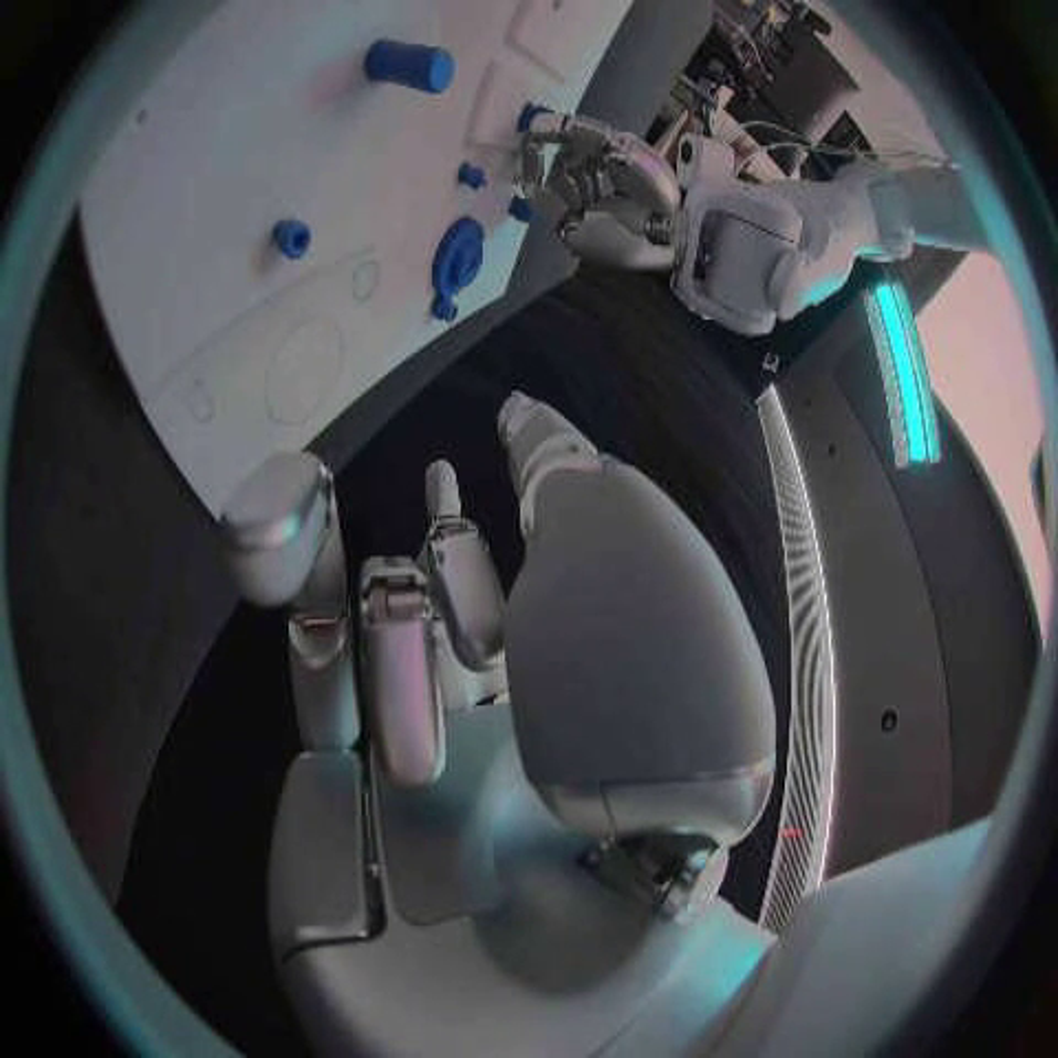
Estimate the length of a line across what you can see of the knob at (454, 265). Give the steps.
Actual span: about 7.8 cm
Edges: (431, 312), (476, 222)
Span in pixels = sqrt((476 - 431)^2 + (312 - 222)^2) = 101 px
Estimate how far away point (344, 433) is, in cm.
24.2
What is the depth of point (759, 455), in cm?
170.9
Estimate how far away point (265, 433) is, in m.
0.142
